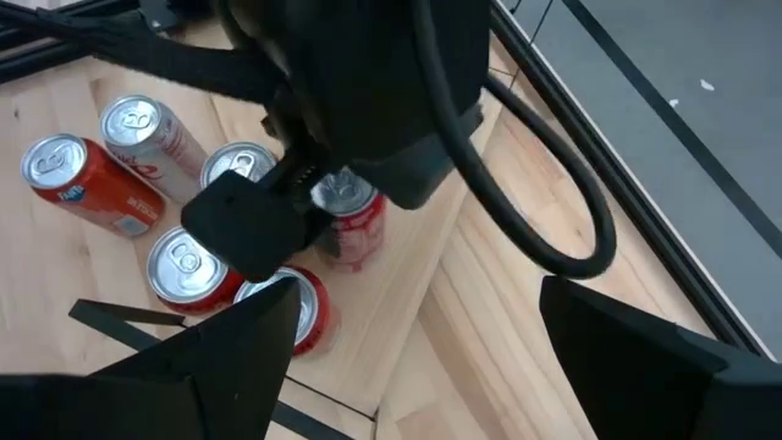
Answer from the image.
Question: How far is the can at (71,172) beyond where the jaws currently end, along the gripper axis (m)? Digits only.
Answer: 0.234

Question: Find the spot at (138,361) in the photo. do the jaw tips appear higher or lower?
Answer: Higher.

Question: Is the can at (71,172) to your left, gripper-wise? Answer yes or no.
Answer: Yes.

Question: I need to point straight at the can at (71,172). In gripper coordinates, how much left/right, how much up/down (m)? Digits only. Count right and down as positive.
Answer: [-0.283, 0.023]

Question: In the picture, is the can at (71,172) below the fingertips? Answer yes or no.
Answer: No.

